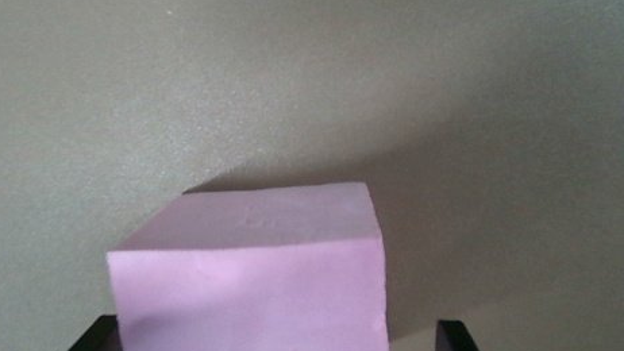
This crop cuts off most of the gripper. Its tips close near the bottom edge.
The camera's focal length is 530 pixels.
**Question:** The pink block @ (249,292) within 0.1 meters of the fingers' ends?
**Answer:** yes

